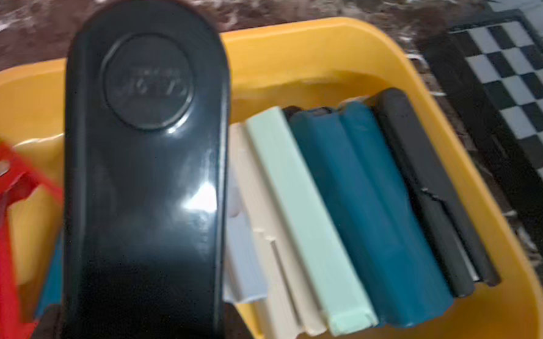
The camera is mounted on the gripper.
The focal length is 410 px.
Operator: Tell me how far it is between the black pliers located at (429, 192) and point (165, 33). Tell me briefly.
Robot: Best guess: 31.3 cm.
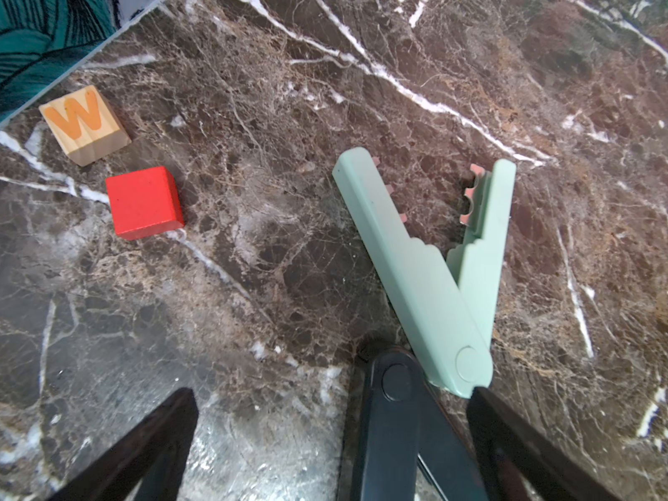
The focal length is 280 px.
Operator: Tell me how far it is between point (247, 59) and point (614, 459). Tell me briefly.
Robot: Best guess: 34.3 cm.
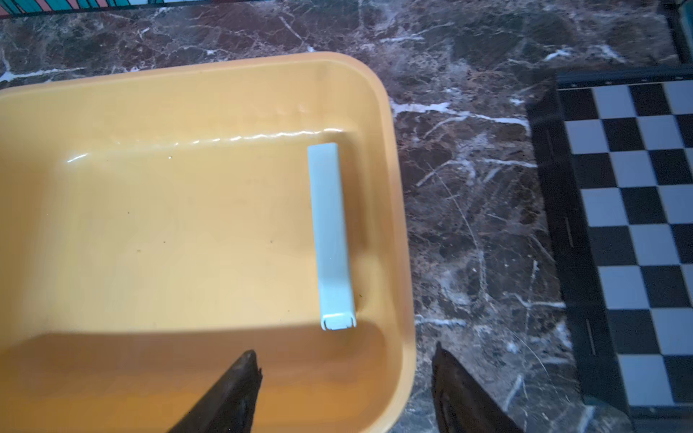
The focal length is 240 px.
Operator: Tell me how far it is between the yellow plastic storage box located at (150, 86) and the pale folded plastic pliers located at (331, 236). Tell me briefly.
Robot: Best guess: 18.4 cm.
